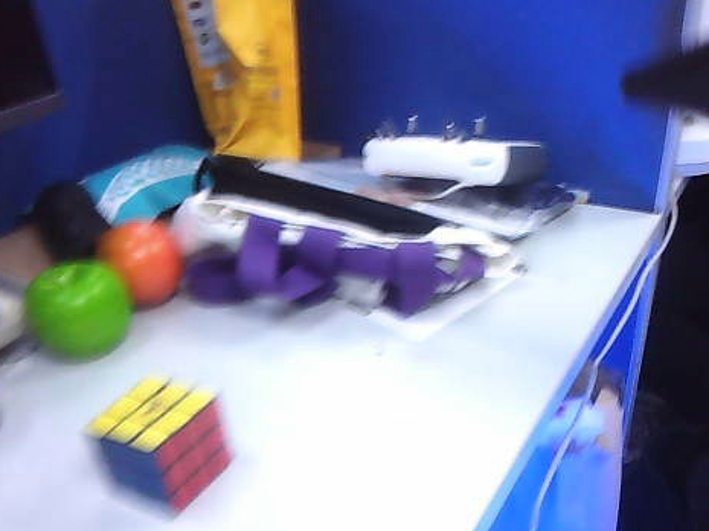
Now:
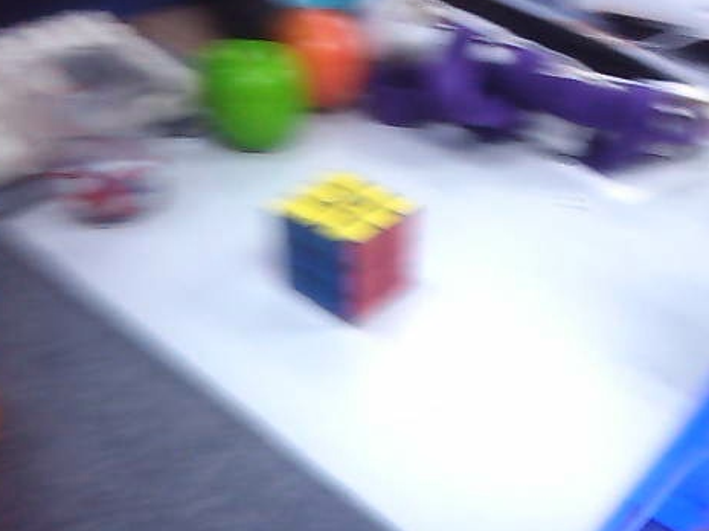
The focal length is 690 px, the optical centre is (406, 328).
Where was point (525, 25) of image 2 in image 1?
[318, 202]
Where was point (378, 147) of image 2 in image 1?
[203, 331]
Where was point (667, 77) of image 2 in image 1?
[441, 223]
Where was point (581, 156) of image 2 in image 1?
[382, 303]
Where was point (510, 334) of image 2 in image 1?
[319, 489]
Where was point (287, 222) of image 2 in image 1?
[95, 438]
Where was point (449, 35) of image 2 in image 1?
[240, 229]
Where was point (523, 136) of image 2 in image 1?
[332, 294]
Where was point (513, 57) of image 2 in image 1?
[301, 236]
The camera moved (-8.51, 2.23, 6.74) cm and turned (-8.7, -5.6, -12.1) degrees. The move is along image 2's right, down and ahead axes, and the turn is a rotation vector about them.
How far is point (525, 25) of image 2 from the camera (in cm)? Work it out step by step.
Match in image 1: (318, 202)
Lens distortion: small
With the camera's turn undone = (318, 202) rotated by (8.7, 5.6, 12.1) degrees = (424, 82)
Shift in x = 424 − 525 = -101 px
Pixels from centre = 424 − 406 = 18 px
Depth = (focal length × move right − pixels from centre × move ahead) ÷ shift = (690 × (-8.51) − 18 × 6.74) ÷ (-101) = (-5871.9 − 121.32) ÷ (-101) = -5993.22 ÷ (-101) = 59.3 cm
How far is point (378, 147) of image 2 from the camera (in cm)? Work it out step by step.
Match in image 1: (203, 331)
Lens distortion: small
With the camera's turn undone = (203, 331) rotated by (8.7, 5.6, 12.1) degrees = (286, 192)
Shift in x = 286 − 378 = -92 px
Pixels from centre = 286 − 406 = -120 px
Depth = (focal length × move right − pixels from centre × move ahead) ÷ shift = (690 × (-8.51) − (-120) × 6.74) ÷ (-92) = (-5871.9 − (-808.8)) ÷ (-92) = -5063.1 ÷ (-92) = 55.0 cm
